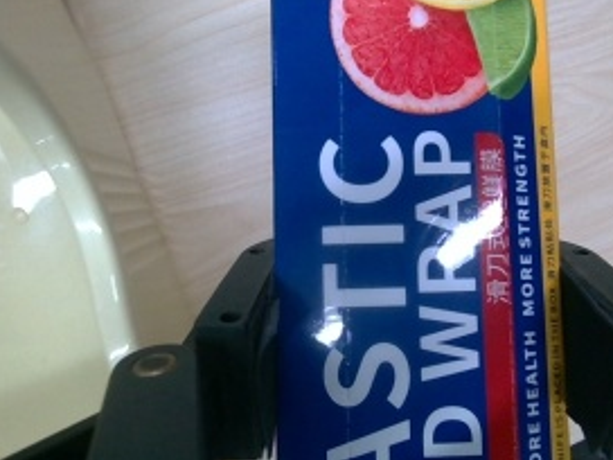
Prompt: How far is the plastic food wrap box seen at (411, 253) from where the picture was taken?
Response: Depth: 8.4 cm.

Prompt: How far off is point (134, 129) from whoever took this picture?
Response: 30.3 cm, roughly.

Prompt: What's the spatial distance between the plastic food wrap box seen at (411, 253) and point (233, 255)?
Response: That's roughly 23.8 cm.

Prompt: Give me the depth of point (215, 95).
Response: It's roughly 30.4 cm from the lens.

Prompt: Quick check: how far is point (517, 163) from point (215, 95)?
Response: Roughly 24.7 cm in a straight line.

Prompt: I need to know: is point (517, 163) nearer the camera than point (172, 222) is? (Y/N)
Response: Y

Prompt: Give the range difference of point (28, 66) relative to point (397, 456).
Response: 6.9 cm, approximately.

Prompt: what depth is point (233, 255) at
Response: Close to 31.3 cm.

